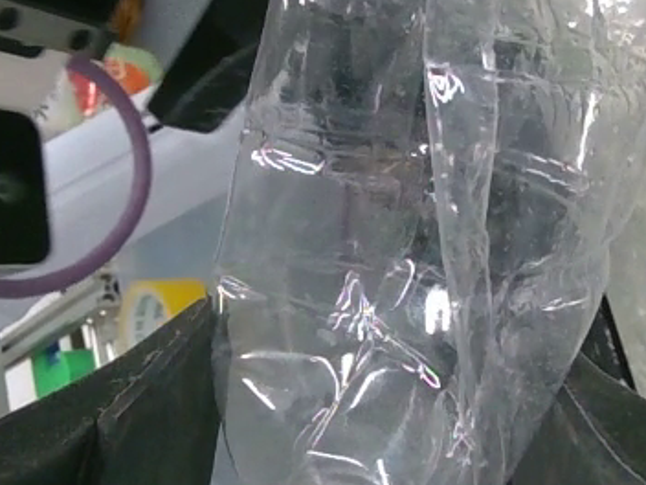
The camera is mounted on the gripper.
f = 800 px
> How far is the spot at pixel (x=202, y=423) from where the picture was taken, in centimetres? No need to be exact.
13
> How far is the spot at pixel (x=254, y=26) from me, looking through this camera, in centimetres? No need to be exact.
19
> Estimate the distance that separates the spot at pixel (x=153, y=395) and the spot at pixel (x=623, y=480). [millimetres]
61
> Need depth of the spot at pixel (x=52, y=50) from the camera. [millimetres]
198
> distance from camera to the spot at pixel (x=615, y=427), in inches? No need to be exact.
3
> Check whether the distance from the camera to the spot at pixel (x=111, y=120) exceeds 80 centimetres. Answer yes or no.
No
